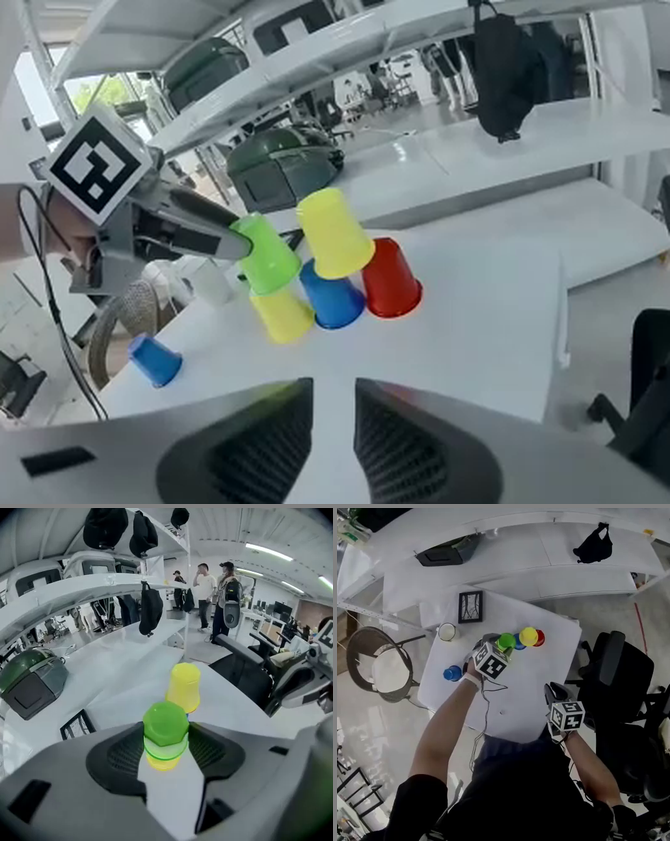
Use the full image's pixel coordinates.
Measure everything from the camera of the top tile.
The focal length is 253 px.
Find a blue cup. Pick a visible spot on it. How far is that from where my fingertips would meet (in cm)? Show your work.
Where the fingertips would meet: pixel (320, 375), depth ≈ 10.7 cm
Blue cup: pixel (332, 297), depth ≈ 30.0 cm
Forward = object depth − fingertip depth = 30.0 − 10.7 = 19.3 cm
Right of the fingertips ≈ 0.2 cm
Down from the fingertips ≈ -0.3 cm
Total distance = √(forward² + right² + down²) = √(19.3² + 0.2² + (-0.3)²) = 19.3 cm
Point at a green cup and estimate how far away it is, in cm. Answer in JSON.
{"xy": [267, 255], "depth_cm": 26.3}
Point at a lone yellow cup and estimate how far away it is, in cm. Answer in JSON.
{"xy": [280, 317], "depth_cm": 31.8}
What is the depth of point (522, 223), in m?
0.632
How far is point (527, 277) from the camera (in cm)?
24.5
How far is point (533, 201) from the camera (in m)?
0.640
